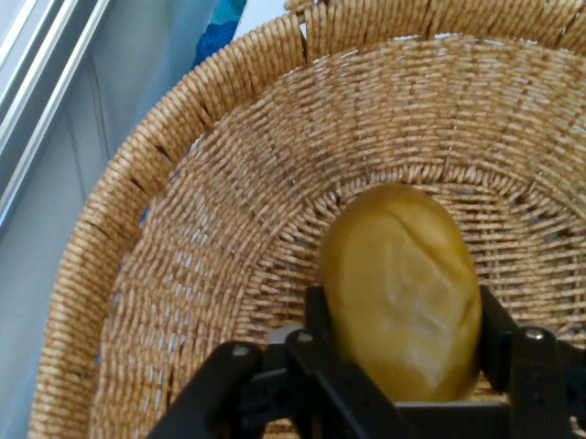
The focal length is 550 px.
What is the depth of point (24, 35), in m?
0.345
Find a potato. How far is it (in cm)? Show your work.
Pixel: (399, 278)
Endpoints: (329, 309), (477, 280)
Size in the image = √((477 − 329)² + (309 − 280)²) = 151 px
Real size ≈ 4.4 cm
Distance from the camera = focal length × real size ÷ size in the image = 550 × 4.4 ÷ 151 = 16.0 cm
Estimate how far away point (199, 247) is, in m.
0.227
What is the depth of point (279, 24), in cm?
19.9
